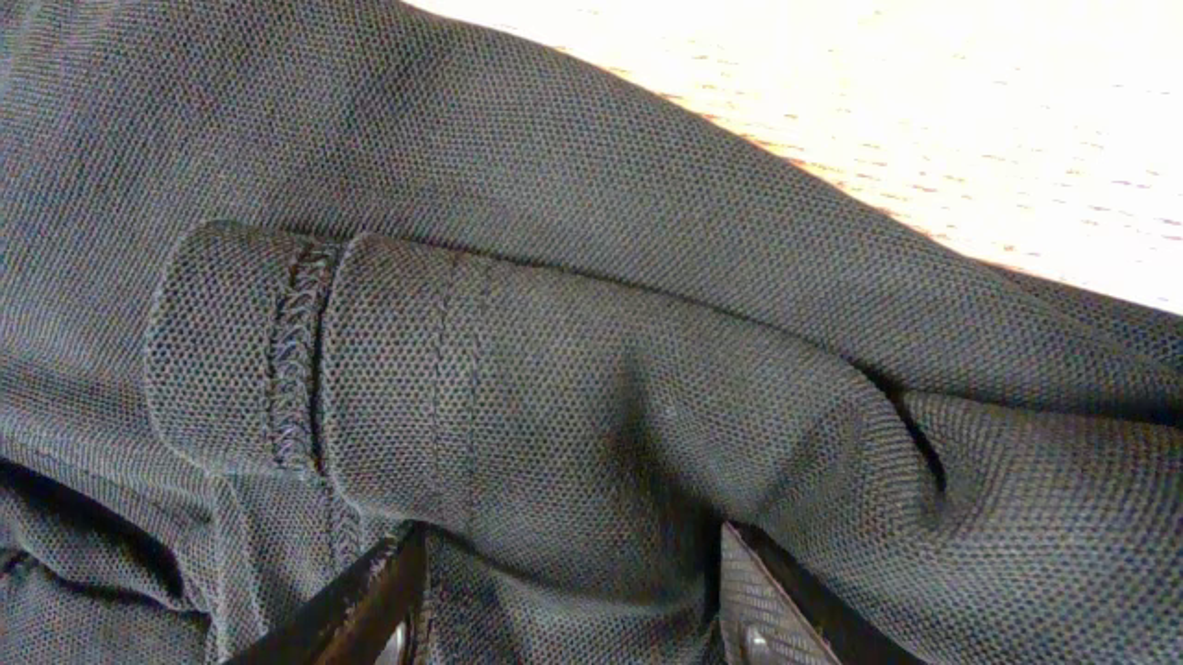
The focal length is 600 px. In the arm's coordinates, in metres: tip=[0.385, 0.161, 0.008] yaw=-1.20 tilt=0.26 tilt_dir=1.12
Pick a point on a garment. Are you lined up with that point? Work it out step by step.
Garment: pixel (416, 285)
Where the gripper would land: (584, 550)
Error right in the image ≈ -0.025 m
Error up in the image ≈ 0.042 m
Image right, in the arm's axes = (cos(yaw), sin(yaw)) = (cos(-1.20), sin(-1.20)) = (0.362, -0.932)
Image up, in the arm's axes = (-sin(yaw), cos(yaw)) = (0.932, 0.362)
Move = error right · image right + error up · image up = -0.025 · (0.362, -0.932) + 0.042 · (0.932, 0.362) = (0.030, 0.039) m
Target = tip + move = (0.385, 0.161) + (0.030, 0.039) = (0.415, 0.200) m
Distance to move = √(0.030² + 0.039²) = 0.049 m
Lined up (within 0.02 m)? 0.049 ≥ 0.02, so no
